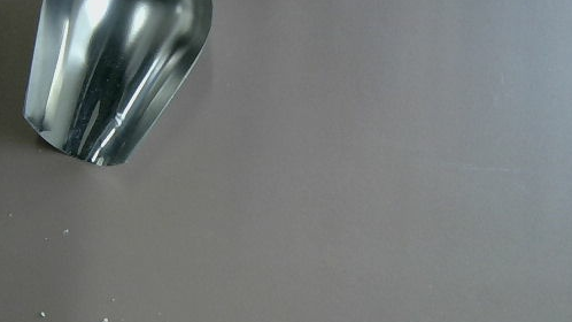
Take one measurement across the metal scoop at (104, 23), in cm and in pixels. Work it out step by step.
Actual size ~ 9.2 cm
Endpoints: (42, 12), (203, 42)
Size in the image = sqrt((203 - 42)**2 + (42 - 12)**2) = 164 px
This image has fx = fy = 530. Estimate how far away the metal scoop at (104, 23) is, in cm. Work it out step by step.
Distance = focal length * actual size / size in the image = 530 * 9.2 / 164 = 29.7 cm
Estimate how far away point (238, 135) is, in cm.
35.0
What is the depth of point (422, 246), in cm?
36.6
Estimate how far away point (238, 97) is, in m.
0.35
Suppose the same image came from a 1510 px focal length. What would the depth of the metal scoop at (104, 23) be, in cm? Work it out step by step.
Distance = focal length * actual size / size in the image = 1510 * 9.2 / 164 = 84.7 cm
